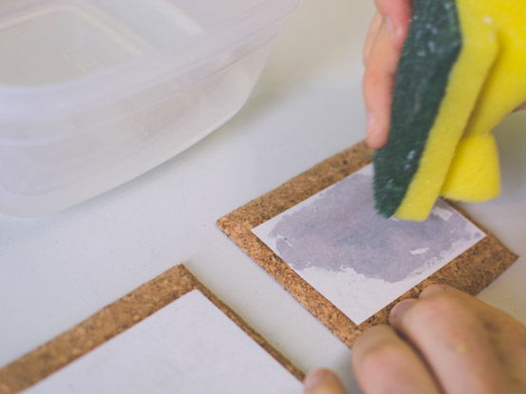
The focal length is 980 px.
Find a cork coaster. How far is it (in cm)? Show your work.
Pixel: (311, 299)
Opposite edges: (223, 216), (494, 279)
Span in pixels = sqrt((494 - 223)**2 + (279 - 216)**2) = 278 px
True span ~ 11.8 cm
Distance from the camera = focal length * true span / span in pixels = 980 * 11.8 / 278 = 41.6 cm
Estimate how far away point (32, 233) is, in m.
0.407
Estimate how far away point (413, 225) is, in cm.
42.6
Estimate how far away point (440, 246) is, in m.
0.421
